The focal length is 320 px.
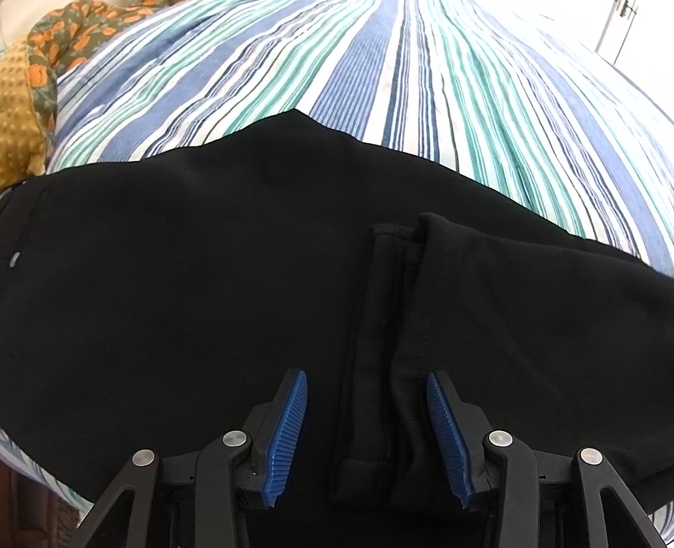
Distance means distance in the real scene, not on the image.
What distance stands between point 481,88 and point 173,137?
1.167 ft

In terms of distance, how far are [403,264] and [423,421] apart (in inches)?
2.83

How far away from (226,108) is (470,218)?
0.252 metres

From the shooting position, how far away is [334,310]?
0.138 m

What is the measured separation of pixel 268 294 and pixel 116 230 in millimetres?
108

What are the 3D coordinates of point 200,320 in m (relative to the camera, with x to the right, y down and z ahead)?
(-0.061, 0.020, 0.133)

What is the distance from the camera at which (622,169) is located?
255mm

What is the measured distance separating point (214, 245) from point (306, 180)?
0.213ft

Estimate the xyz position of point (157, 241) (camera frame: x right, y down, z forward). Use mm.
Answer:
(-98, -19, 155)

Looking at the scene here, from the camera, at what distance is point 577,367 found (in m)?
0.118

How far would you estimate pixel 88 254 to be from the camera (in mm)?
147

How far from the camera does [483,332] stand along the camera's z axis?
0.414 feet

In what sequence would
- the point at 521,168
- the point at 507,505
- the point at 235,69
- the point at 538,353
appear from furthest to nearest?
1. the point at 235,69
2. the point at 521,168
3. the point at 538,353
4. the point at 507,505

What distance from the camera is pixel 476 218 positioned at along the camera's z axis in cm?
17.1

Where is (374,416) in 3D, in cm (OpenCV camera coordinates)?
(1.3, 5.2, 11.0)

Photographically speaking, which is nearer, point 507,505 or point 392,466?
point 507,505

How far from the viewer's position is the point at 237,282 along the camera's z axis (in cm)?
14.4

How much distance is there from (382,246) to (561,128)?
0.332 metres

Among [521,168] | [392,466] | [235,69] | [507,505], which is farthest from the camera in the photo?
[235,69]

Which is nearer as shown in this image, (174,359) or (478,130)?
(174,359)

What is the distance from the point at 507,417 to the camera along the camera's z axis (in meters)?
0.106

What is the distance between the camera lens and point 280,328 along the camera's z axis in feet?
0.434
